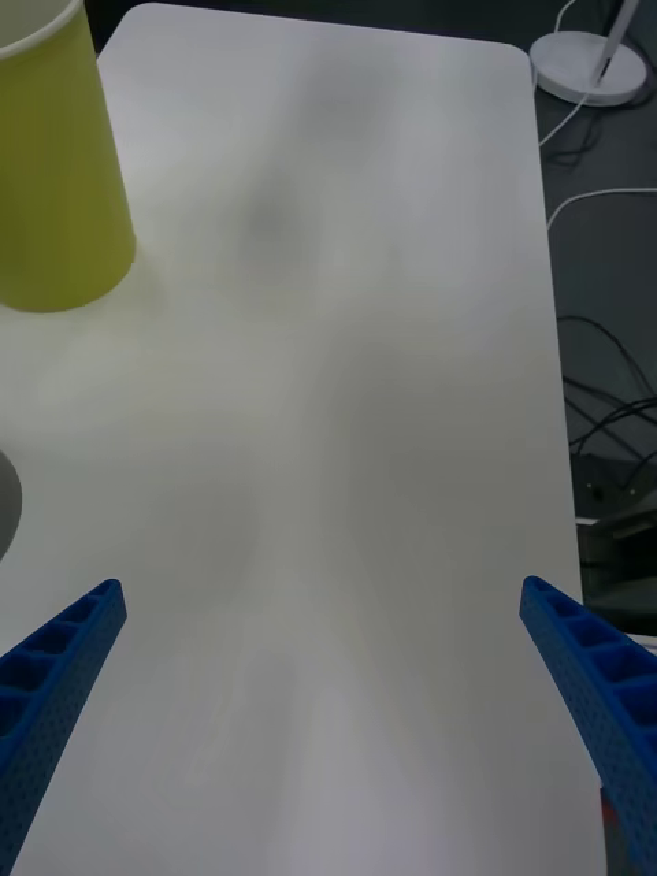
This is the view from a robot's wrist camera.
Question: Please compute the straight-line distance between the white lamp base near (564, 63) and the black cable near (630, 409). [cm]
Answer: 162

